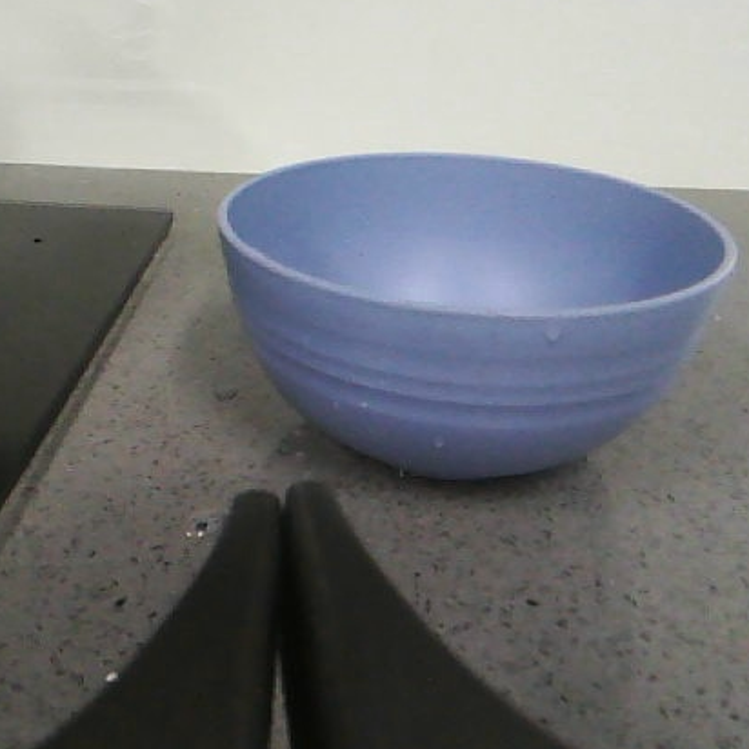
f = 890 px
Query: Give your best guess for how wide the blue bowl at (469, 315) is. [metres]
Result: 0.119
